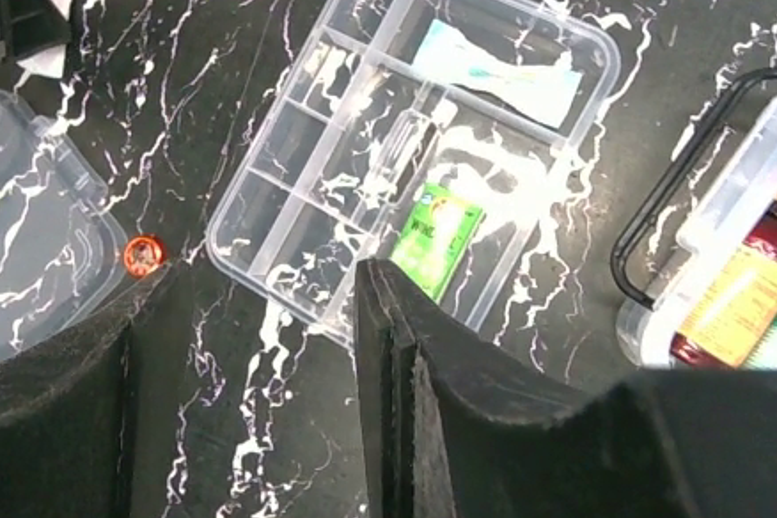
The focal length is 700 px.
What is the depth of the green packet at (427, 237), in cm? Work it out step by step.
Physical span ≈ 3.4 cm
Edge pixels: (404, 225), (462, 255)
Span in pixels = √((462 − 404)² + (255 − 225)²) = 65 px
Distance from the camera = focal length × physical span / span in pixels = 700 × 3.4 / 65 = 36.6 cm
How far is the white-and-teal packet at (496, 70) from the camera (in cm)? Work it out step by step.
Physical span ≈ 8.7 cm
Edge pixels: (423, 40), (572, 102)
Span in pixels = √((572 − 423)² + (102 − 40)²) = 161 px
Distance from the camera = focal length × physical span / span in pixels = 700 × 8.7 / 161 = 37.8 cm
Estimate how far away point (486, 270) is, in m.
0.375
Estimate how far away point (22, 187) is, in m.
0.469
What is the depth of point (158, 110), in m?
0.444
